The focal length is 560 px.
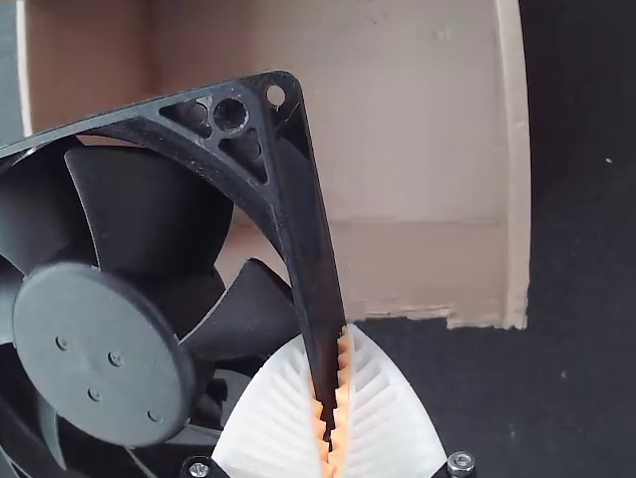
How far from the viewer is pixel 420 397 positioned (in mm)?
269

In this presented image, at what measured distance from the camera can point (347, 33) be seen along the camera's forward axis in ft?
0.729

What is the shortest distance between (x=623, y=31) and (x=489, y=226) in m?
0.111

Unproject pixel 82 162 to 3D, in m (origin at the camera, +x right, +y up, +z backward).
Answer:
(-0.056, 0.018, -0.119)

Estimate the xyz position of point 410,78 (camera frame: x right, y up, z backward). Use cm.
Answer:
(3.9, 6.7, -22.1)

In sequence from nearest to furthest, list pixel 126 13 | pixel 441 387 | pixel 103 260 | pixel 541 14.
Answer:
pixel 103 260 → pixel 541 14 → pixel 126 13 → pixel 441 387

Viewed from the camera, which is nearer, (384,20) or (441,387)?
(384,20)

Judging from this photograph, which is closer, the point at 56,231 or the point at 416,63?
the point at 56,231

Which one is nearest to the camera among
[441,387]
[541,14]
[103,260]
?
[103,260]

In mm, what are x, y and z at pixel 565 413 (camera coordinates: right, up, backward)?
(127, -89, -246)

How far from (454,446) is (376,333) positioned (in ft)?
0.263

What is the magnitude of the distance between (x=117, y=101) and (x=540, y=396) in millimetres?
245

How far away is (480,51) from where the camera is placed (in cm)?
20.7

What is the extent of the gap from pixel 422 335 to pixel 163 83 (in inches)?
6.97

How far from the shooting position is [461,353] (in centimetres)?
25.5

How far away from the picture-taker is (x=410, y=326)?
0.260 metres

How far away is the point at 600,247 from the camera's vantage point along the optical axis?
0.713ft

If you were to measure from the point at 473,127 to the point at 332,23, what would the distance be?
0.246 feet

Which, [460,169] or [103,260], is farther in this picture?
[460,169]

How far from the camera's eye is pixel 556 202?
21.9 centimetres

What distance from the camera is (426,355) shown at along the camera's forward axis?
0.858 feet

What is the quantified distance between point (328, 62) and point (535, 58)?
9.0cm

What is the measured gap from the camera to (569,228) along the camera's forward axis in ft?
0.722
